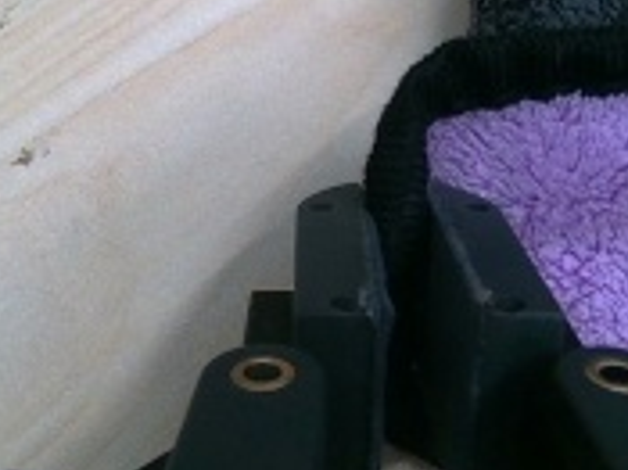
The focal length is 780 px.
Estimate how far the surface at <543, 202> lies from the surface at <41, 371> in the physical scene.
~0.073 metres
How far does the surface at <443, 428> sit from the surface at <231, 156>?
~0.060 metres
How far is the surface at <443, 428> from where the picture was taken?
~0.083 metres
